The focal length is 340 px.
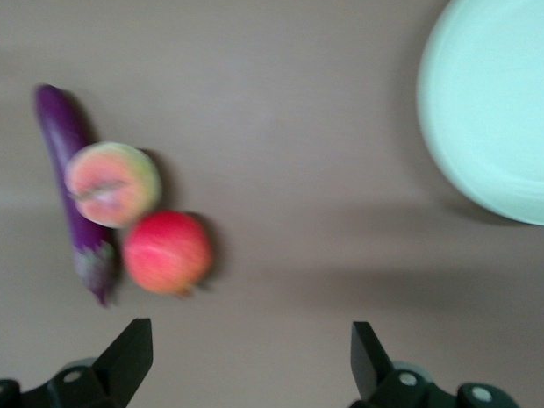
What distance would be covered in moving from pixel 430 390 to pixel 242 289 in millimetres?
279

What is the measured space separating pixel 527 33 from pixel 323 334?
33.0cm

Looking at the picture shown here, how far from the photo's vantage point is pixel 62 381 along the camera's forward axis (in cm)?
10.3

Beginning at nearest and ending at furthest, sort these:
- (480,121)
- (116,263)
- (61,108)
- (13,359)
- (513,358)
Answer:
1. (480,121)
2. (513,358)
3. (61,108)
4. (116,263)
5. (13,359)

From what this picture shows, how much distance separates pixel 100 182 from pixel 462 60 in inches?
13.30

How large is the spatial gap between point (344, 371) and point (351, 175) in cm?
20.6

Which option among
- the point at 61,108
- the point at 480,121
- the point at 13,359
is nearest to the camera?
the point at 480,121

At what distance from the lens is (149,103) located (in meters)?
0.359

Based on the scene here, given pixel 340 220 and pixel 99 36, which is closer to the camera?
pixel 340 220

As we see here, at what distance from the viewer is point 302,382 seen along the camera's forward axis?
365 millimetres

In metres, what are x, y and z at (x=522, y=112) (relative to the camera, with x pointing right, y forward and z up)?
(0.215, 0.285, 0.078)

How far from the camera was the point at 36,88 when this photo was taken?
1.155ft

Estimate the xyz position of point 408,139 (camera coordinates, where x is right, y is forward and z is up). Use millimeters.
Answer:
(125, 309, 60)

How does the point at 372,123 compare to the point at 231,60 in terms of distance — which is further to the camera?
the point at 231,60

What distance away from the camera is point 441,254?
1.042 ft

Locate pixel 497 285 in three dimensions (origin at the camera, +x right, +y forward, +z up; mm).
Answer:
(211, 311, -76)

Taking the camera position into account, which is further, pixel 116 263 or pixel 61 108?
pixel 116 263

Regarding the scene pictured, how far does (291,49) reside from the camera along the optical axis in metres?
0.322

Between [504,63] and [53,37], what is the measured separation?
45.1cm

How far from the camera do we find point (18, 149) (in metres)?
0.400

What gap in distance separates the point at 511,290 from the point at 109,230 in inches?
16.36

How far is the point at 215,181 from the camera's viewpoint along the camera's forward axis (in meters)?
0.356

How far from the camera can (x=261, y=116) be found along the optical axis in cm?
33.7
